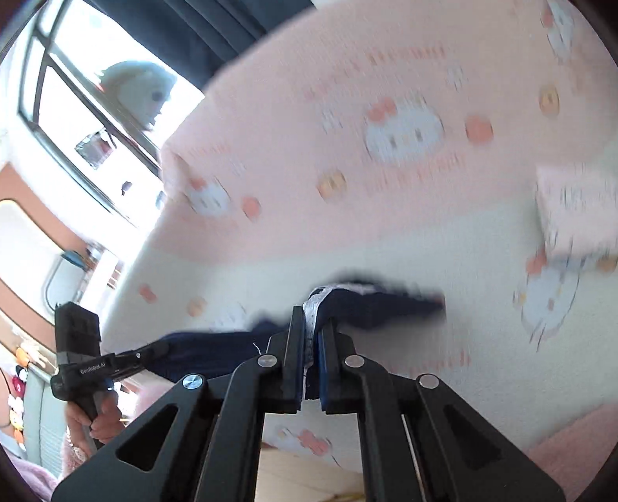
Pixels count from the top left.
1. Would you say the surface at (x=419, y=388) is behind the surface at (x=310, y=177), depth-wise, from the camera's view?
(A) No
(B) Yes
(A)
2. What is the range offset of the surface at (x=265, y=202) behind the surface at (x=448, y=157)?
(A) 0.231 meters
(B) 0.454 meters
(A)
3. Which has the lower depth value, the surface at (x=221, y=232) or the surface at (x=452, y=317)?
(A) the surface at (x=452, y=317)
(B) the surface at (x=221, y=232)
(A)
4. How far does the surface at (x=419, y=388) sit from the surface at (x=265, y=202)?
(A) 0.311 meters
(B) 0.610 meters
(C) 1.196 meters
(B)
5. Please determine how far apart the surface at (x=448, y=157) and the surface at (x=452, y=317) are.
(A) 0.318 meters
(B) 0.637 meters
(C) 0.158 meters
(A)
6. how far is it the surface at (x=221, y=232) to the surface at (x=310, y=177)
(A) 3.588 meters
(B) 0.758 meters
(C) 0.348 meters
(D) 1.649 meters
(C)
